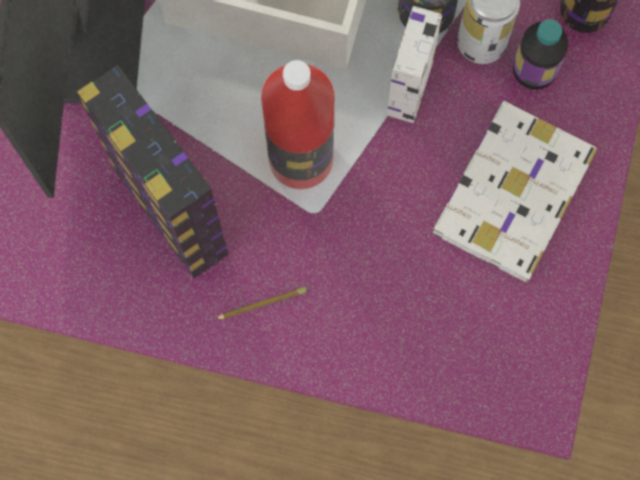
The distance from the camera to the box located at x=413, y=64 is 5.7 feet.
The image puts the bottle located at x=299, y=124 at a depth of 5.4 feet.
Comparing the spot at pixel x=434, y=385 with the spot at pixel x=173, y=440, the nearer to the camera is the spot at pixel x=434, y=385.
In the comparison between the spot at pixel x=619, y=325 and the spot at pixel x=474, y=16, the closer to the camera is the spot at pixel x=474, y=16.
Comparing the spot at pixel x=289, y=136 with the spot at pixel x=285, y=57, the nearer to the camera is the spot at pixel x=289, y=136.
